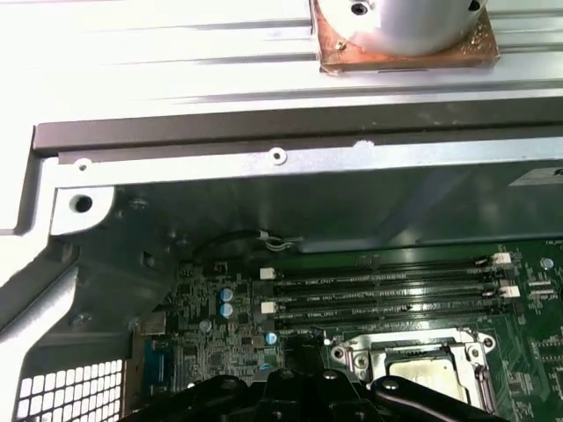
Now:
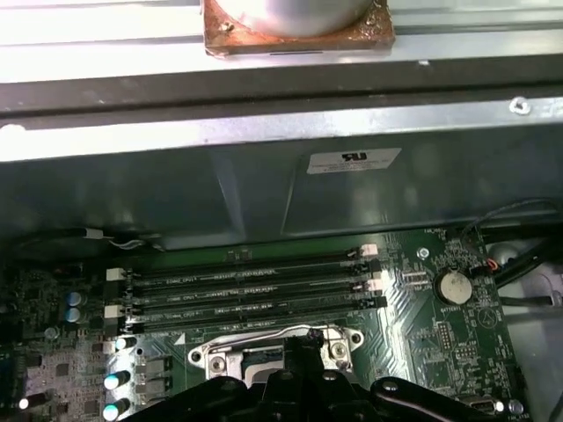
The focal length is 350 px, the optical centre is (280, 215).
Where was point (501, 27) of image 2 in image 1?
out of view
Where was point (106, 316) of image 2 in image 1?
[263, 311]
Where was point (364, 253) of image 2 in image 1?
[498, 261]
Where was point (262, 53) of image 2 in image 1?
[371, 70]
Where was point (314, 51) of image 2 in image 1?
[420, 69]
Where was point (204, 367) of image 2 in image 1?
[347, 363]
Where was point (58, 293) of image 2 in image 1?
[207, 289]
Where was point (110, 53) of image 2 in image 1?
[232, 69]
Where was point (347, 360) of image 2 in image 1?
[484, 363]
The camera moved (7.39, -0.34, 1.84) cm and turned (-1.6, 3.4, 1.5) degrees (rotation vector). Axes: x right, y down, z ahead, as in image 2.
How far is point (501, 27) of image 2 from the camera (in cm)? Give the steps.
In image 1: out of view, so can't triangulate
Depth: about 30.8 cm
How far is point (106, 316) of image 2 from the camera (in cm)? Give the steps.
In image 1: (263, 311)
Lens distortion: small
Corrected for the turn = (263, 311) rotated by (1.6, -3.4, -1.5) degrees = (245, 302)
Parallax in x = 245 - 106 = 139 px
Pixels from centre = 245 - 280 = -35 px
Depth = (focal length * move right - pixels from centre * move ahead) / parallax = (350 * 7.39 - (-35) * 1.84) / 139 = (2586.5 - (-64.4)) / 139 = 2650.9 / 139 = 19.1 cm
